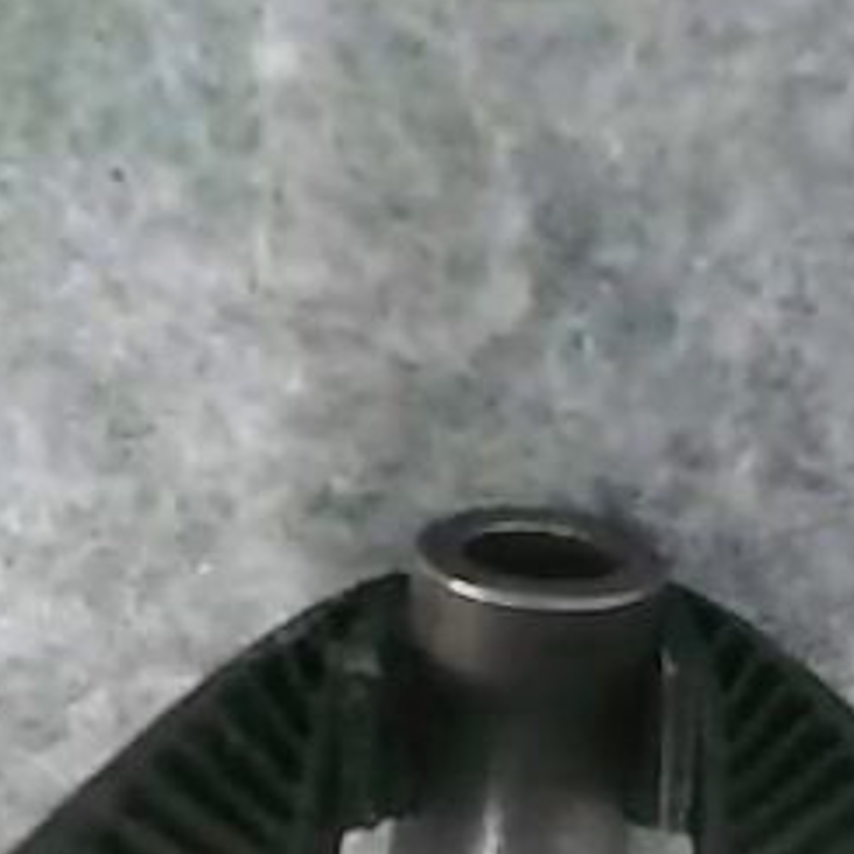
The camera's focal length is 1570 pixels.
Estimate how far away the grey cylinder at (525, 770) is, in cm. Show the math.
Actual span ≈ 1.5 cm
Opposite edges: (417, 760), (626, 781)
Span in the image = √((626 - 417)² + (781 - 760)²) = 210 px
Depth = focal length · actual span / span in the image = 1570 · 1.5 / 210 = 11.2 cm
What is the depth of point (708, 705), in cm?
10.9
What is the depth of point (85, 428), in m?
0.121
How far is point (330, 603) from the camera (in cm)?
12.0
